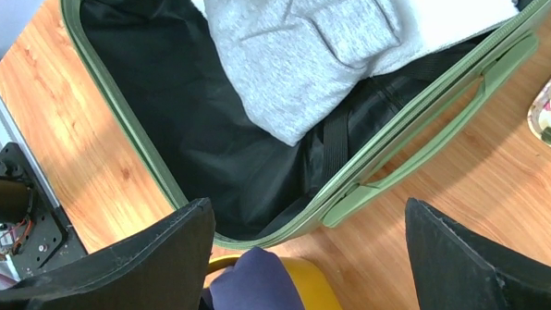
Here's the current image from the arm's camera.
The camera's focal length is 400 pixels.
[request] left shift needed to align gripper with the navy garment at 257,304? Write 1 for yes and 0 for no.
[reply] 1
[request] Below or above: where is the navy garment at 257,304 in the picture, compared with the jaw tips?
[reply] below
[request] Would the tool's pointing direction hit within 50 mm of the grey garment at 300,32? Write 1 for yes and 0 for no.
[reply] 0
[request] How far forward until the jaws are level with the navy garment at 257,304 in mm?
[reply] around 11 mm
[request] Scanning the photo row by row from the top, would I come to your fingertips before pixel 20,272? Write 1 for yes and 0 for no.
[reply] 1
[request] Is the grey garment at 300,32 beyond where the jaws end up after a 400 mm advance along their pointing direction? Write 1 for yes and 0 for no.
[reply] 0
